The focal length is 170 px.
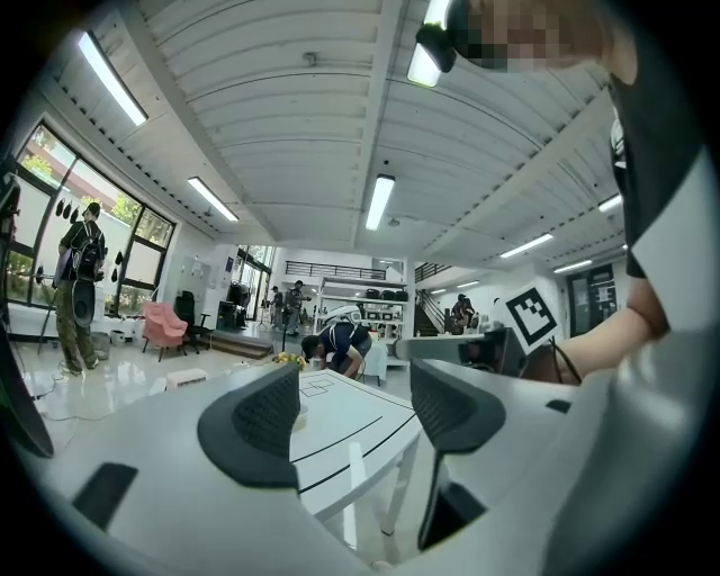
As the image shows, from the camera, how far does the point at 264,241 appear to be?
3736 mm

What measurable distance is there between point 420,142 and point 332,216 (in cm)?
193.9

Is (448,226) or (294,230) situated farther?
(294,230)

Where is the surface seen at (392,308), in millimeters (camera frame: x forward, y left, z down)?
(3814, -764, 547)

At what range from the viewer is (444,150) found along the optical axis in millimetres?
1463

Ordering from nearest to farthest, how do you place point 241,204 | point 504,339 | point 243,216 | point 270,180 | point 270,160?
point 504,339, point 270,160, point 270,180, point 241,204, point 243,216

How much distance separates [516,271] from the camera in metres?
4.13

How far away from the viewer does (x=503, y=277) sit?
441.3 cm

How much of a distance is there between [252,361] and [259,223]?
2662 mm

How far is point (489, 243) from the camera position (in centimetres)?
328.5

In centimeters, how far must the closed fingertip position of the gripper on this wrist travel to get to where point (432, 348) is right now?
10.1

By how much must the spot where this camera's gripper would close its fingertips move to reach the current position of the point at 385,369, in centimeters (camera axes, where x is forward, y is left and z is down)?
(236.7, -40.9, 127.4)

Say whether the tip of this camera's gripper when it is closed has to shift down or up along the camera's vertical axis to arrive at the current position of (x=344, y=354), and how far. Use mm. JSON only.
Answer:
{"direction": "down", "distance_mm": 649}

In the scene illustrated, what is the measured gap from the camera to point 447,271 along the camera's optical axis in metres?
4.95

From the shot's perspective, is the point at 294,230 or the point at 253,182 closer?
the point at 253,182

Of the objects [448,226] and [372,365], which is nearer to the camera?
[372,365]

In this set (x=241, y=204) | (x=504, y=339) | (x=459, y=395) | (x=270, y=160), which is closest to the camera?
(x=459, y=395)

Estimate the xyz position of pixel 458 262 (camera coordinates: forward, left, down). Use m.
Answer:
(4.194, -2.703, -0.606)

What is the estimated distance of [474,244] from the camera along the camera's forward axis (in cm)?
348.5

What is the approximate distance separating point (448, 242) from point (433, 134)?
2441 mm

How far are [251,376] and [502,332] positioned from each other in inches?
8.40

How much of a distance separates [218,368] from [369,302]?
2954 millimetres

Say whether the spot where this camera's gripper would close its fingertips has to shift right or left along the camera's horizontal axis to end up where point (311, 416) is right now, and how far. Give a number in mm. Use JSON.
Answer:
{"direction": "left", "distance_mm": 152}

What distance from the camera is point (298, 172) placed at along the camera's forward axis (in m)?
1.96

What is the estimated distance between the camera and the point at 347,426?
400 millimetres

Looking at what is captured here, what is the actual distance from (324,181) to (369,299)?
2361 mm

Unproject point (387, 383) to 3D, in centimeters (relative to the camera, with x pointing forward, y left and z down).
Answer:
(250.7, -46.8, 159.5)
